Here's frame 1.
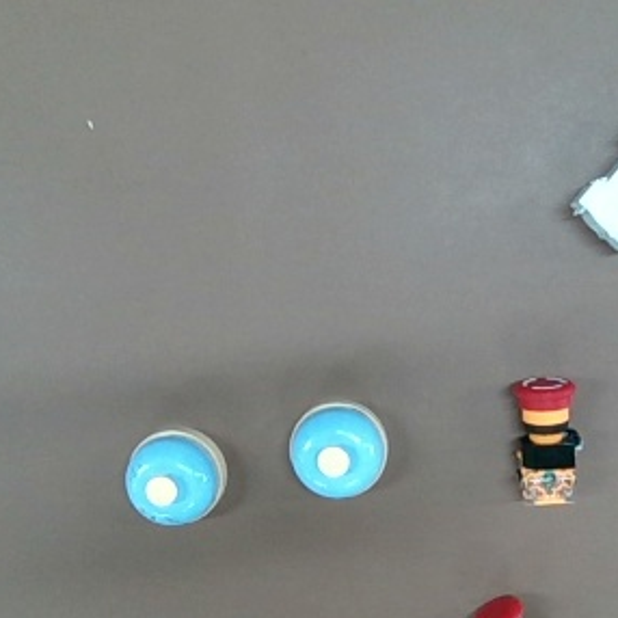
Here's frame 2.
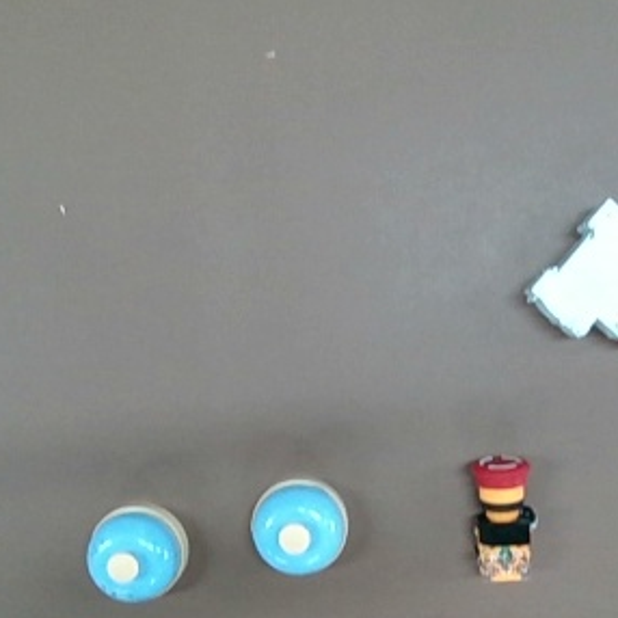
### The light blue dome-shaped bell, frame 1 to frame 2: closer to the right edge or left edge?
left edge

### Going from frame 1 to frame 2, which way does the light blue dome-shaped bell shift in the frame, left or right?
left

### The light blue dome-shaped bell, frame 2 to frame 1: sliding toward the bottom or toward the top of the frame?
toward the top

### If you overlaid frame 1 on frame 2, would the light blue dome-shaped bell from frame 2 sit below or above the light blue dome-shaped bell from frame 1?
below

